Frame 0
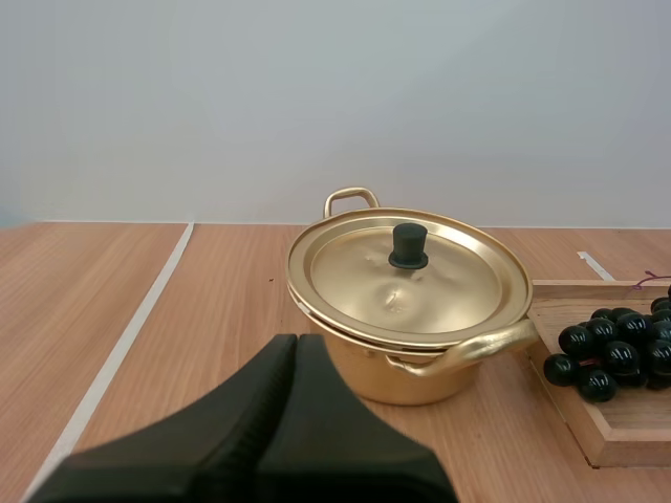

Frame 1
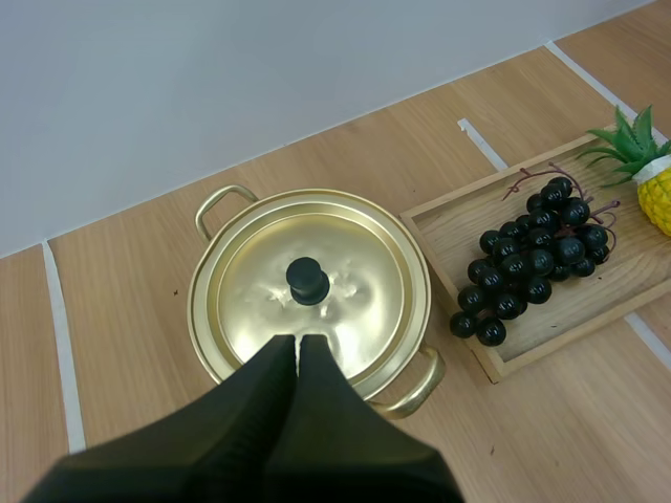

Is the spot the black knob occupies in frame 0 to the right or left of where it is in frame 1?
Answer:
Right.
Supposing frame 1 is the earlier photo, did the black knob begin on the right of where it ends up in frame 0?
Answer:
No.
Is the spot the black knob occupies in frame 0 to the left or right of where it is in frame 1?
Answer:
Right.
